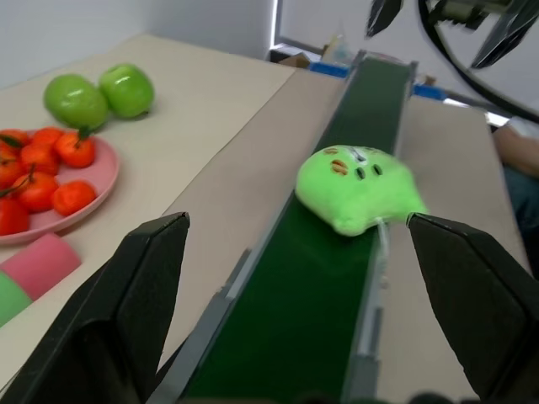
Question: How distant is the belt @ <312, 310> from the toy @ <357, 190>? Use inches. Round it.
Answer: Approximately 4 in.

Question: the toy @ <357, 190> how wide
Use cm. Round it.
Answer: Something like 9 cm.

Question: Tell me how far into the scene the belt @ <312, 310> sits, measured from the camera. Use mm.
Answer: I'd estimate 221 mm.

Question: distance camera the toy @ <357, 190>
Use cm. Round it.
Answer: 25 cm or so.

